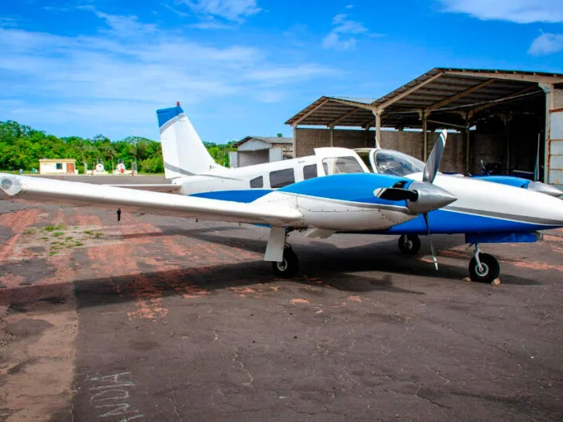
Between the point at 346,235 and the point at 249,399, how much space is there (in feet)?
32.4

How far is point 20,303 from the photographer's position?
21.2 feet

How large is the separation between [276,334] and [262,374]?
1.06m

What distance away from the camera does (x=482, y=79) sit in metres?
26.3

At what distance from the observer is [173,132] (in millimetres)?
12874

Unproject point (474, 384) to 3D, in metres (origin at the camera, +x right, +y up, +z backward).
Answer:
(1.68, -1.52, -3.92)

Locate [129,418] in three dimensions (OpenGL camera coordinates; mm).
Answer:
(-1146, -1569, -3386)

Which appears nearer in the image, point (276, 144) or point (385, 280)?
point (385, 280)

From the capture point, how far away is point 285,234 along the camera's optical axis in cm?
802

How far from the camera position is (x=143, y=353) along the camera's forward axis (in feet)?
15.3

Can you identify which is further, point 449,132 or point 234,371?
point 449,132

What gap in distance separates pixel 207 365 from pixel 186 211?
291 cm

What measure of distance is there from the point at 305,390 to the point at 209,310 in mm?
2662

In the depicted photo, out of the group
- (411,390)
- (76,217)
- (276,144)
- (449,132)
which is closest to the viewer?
(411,390)

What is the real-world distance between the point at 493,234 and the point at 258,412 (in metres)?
5.44

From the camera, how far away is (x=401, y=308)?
20.3 ft

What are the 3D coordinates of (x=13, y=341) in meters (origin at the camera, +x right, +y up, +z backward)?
(-3.00, -1.46, -5.00)

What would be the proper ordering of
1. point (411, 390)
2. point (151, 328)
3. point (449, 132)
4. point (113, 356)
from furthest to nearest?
1. point (449, 132)
2. point (151, 328)
3. point (113, 356)
4. point (411, 390)

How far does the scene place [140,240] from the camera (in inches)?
478

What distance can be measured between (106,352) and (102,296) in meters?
2.37

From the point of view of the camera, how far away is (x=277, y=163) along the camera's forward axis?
9562 millimetres

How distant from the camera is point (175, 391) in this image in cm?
381

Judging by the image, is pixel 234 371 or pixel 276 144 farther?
pixel 276 144
